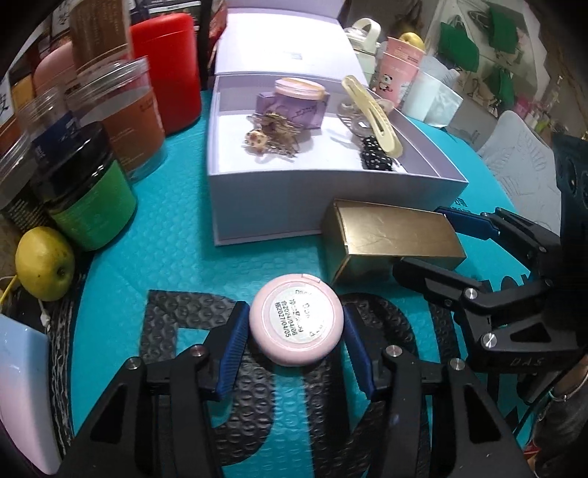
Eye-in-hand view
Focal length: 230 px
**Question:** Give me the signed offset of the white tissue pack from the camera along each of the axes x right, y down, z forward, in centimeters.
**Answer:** (31.1, -33.6, 33.8)

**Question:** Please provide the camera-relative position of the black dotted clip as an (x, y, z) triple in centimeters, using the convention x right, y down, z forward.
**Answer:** (8.4, -9.0, 20.2)

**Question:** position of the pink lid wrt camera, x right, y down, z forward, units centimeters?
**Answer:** (0.7, -15.8, 18.4)

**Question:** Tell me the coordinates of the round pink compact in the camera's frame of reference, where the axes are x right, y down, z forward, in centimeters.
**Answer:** (0.2, 3.5, 10.2)

